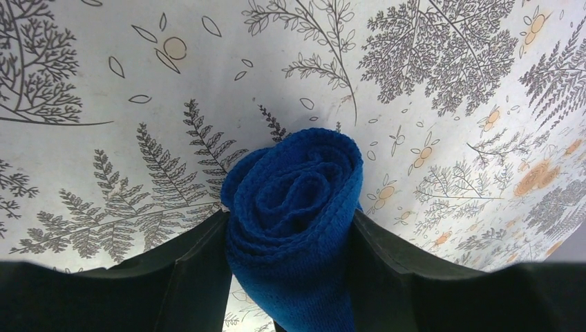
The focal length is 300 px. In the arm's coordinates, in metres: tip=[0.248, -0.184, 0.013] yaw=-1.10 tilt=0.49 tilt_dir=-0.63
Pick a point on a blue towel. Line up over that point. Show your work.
Blue towel: at (294, 183)
Going straight down, the gripper lands at: (289, 207)
Offset right in the picture ~ -0.002 m
Offset up in the picture ~ 0.023 m
Picture right, in the arm's axes = (cos(yaw), sin(yaw)) = (cos(-1.10), sin(-1.10)) = (0.454, -0.891)
Picture up, in the arm's axes = (-sin(yaw), cos(yaw)) = (0.891, 0.454)
Move = offset right * picture right + offset up * picture up = -0.002 * (0.454, -0.891) + 0.023 * (0.891, 0.454) = (0.020, 0.012) m
Goal = tip + move = (0.248, -0.184) + (0.020, 0.012) = (0.268, -0.172) m
Length of the move = sqrt(0.020**2 + 0.012**2) = 0.023 m
Lined up to begin with (within 0.02 m)? 0.023 >= 0.02, so no
